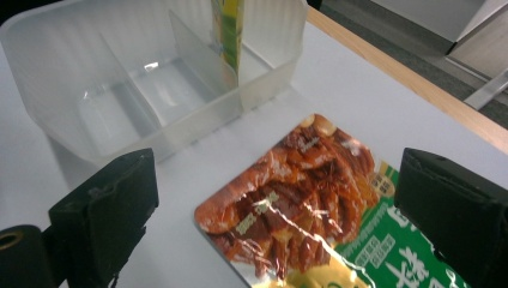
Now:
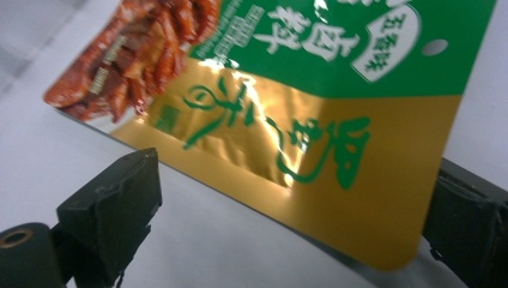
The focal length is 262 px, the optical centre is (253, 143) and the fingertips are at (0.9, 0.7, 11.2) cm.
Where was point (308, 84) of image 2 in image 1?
out of view
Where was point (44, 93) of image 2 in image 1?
[196, 210]
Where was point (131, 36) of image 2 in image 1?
[281, 197]
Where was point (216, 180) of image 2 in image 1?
out of view
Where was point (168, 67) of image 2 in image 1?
[313, 252]
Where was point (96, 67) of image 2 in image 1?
[246, 209]
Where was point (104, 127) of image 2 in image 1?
[248, 277]
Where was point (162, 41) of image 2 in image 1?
[311, 222]
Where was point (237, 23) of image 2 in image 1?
[374, 243]
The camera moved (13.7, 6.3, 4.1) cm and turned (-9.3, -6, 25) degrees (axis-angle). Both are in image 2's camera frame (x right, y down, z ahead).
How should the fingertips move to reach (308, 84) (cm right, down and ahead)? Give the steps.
Match in image 1: out of view, so can't triangulate
Depth by eye ≈ 12.4 cm
Right of the camera = (x − centre x) × depth / focal length = (308 − 253) × 12.4 / 262 = 2.6 cm
Down from the camera = (y − centre y) × depth / focal length = (84 − 143) × 12.4 / 262 = -2.8 cm
Offset = (right, down, depth) − fingertips = (2.6, -2.8, 12.4) − (0.9, 0.7, 11.2) = (1.7, -3.5, 1.2) cm
Between the fingers? no
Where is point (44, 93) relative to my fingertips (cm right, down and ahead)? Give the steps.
Match in image 1: (196, 210)
Lens distortion: small
With the camera's turn undone = (196, 210) rotated by (9.3, 6, -25) degrees = (248, 178)
Parallax in x = 248 − 44 = 204 px
Pixels from centre = 248 − 253 = -5 px
Depth = (focal length × move right − pixels from centre × move ahead) / parallax = (262 × 13.7 − (-5) × 4.1) / 204 = (3589.4 − (-20.5)) / 204 = 3609.9 / 204 = 17.7 cm
Right of the camera ≈ -14.3 cm
Down from the camera ≈ -3.5 cm
Offset = (right, down, depth) − fingertips = (-14.3, -3.5, 17.7) − (0.9, 0.7, 11.2) = (-15.2, -4.2, 6.5) cm
Between the fingers? no
